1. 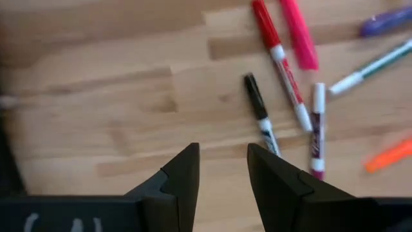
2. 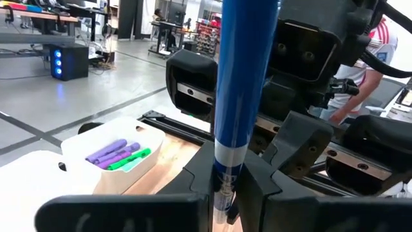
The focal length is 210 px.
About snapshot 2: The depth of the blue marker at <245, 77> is 5.2 cm.
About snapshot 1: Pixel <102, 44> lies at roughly 19.9 cm from the camera.
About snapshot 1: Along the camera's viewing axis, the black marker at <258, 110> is 20.9 cm out.
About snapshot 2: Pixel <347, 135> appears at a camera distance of 14.6 cm.
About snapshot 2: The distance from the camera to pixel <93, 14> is 358.3 cm.
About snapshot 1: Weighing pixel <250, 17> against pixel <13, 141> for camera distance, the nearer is pixel <250, 17>.
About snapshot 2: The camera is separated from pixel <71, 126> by 200.4 cm.
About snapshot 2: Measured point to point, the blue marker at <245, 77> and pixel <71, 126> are 236.1 cm apart.
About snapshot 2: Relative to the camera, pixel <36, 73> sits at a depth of 289.2 cm.
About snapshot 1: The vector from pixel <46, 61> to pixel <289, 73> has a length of 23.9 cm.
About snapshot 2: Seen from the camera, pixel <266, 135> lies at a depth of 17.1 cm.
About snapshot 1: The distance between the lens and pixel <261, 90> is 20.9 cm.
